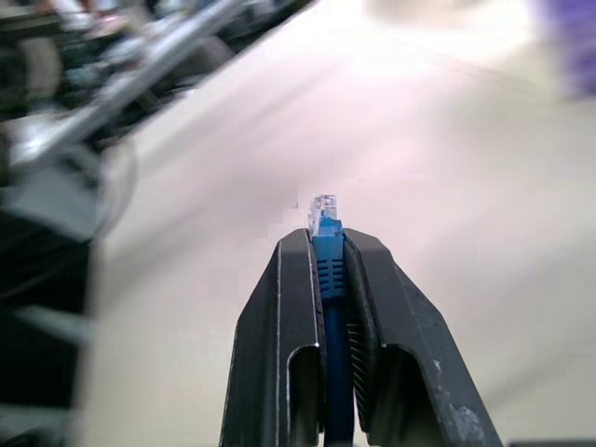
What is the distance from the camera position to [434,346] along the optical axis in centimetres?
6.0

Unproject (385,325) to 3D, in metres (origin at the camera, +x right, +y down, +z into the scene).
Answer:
(0.015, 0.017, 0.061)

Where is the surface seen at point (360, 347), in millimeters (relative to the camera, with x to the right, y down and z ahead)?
(12, 23, 66)

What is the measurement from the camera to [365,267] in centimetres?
7.3

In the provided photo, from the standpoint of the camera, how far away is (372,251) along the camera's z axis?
79 mm

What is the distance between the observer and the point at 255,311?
0.220 ft

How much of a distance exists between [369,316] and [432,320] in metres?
0.011

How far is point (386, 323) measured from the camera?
61mm

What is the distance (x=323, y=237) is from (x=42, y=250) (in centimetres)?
82.0

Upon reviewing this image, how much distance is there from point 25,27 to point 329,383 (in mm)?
256

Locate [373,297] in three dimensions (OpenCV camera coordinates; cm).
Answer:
(1.4, 1.3, 6.5)

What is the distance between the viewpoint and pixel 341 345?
7.0 centimetres

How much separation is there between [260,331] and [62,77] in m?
0.261

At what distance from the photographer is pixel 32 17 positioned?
0.210 m

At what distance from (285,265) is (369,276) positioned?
0.017 metres

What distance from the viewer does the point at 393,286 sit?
0.069 meters

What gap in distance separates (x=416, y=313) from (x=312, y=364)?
0.021m

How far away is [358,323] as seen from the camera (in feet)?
0.223
